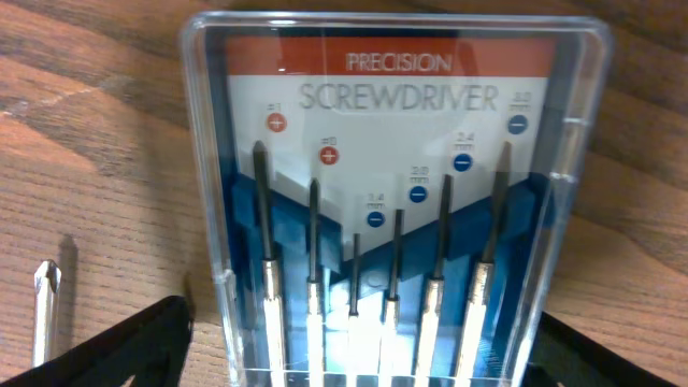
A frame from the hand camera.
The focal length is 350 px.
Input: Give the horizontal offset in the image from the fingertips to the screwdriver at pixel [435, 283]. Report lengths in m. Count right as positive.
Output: 0.021
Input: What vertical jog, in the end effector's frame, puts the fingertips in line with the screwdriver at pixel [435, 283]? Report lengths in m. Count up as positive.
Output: 0.019
